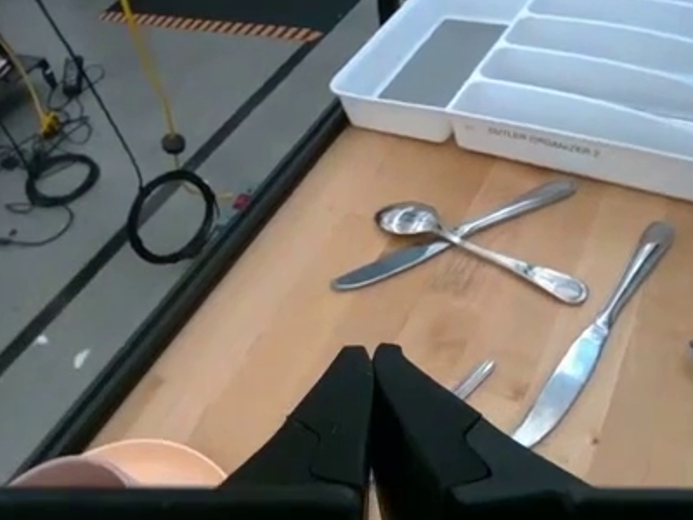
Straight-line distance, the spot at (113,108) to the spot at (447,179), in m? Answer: 2.34
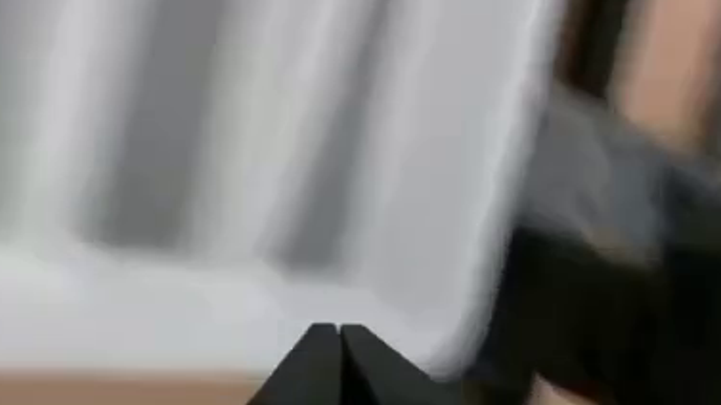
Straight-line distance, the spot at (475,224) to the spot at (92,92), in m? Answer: 0.14
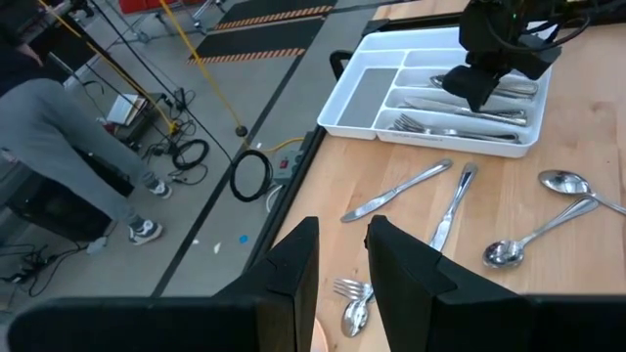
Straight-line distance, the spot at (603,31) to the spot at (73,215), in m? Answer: 2.59
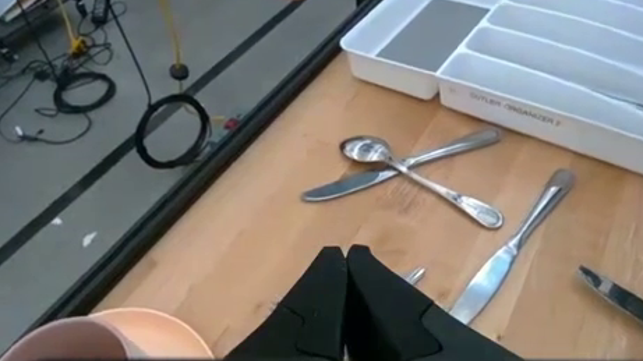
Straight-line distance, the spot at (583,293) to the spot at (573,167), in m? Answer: 0.13
